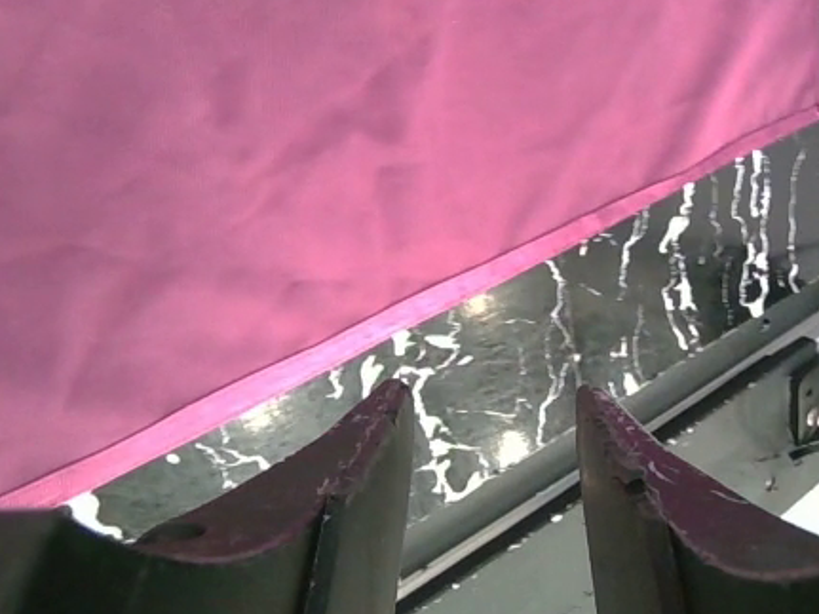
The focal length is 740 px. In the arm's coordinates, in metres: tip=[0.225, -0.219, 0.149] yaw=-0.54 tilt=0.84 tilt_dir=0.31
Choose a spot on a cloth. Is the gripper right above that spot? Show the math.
Cloth: at (246, 103)
Going straight down, the gripper lands at: (262, 266)
Gap right in the picture ≈ -0.002 m
Gap up in the picture ≈ 0.055 m
Picture right, in the arm's axes = (cos(yaw), sin(yaw)) = (cos(-0.54), sin(-0.54)) = (0.858, -0.514)
Picture up, in the arm's axes = (-sin(yaw), cos(yaw)) = (0.514, 0.858)
Move = gap right * picture right + gap up * picture up = -0.002 * (0.858, -0.514) + 0.055 * (0.514, 0.858) = (0.027, 0.048) m
Goal = tip + move = (0.225, -0.219) + (0.027, 0.048) = (0.252, -0.171) m
Length of the move = sqrt(0.027^2 + 0.048^2) = 0.055 m
Lined up (within 0.02 m)? 0.055 >= 0.02, so no
